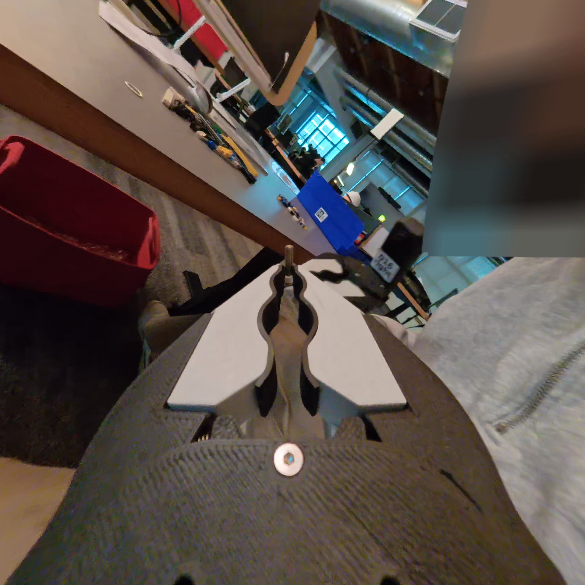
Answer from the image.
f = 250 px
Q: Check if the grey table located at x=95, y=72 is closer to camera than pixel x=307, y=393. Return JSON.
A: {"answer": false}
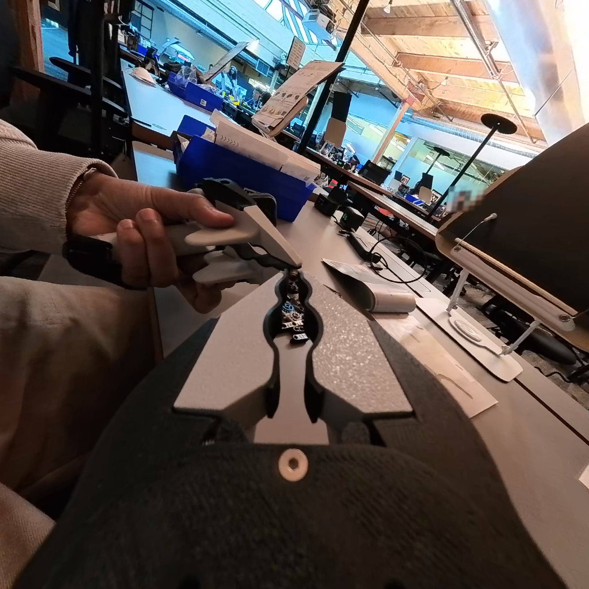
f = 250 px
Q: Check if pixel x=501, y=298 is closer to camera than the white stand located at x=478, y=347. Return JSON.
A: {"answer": false}
